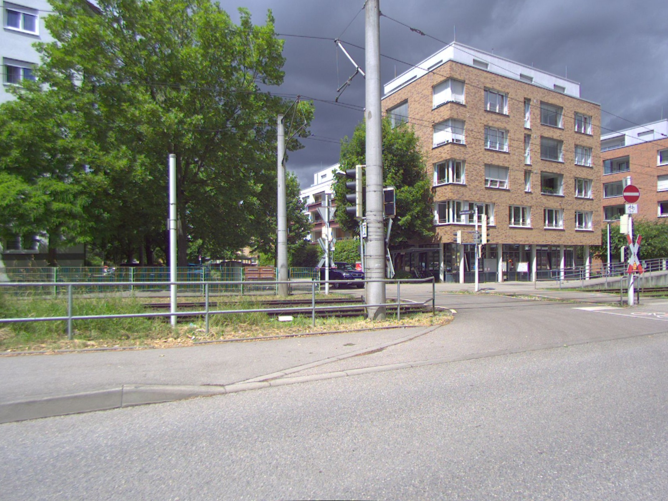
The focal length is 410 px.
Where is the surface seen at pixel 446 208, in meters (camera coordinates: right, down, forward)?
(8.53, -3.09, 31.27)

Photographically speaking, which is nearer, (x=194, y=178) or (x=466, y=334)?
(x=466, y=334)

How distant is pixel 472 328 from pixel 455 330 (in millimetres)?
489

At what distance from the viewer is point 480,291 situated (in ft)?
57.3

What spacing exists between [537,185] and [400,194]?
47.0 ft

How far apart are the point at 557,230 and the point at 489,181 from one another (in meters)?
8.77

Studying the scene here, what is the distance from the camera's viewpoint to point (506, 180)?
104 ft

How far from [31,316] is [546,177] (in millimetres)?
38841

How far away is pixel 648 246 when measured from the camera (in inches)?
1558

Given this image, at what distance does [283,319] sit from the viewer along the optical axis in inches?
334

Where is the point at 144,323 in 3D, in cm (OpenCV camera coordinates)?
(-337, 125, 729)

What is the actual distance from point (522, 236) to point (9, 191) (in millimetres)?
32099

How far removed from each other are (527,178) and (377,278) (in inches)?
1151

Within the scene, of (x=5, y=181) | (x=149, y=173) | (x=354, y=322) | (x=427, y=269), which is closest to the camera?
(x=354, y=322)

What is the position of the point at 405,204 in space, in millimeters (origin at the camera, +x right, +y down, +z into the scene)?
(4673, -2885, 26837)

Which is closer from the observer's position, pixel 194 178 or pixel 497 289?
pixel 497 289

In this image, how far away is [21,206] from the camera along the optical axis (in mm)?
14861

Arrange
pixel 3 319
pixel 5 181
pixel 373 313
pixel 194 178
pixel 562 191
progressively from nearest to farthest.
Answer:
pixel 3 319
pixel 373 313
pixel 5 181
pixel 194 178
pixel 562 191

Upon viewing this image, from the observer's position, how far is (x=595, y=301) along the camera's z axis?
13.4m

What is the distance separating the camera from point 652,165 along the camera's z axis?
152ft

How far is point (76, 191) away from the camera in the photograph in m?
16.6

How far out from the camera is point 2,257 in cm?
2043

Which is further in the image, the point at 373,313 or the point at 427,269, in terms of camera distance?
the point at 427,269
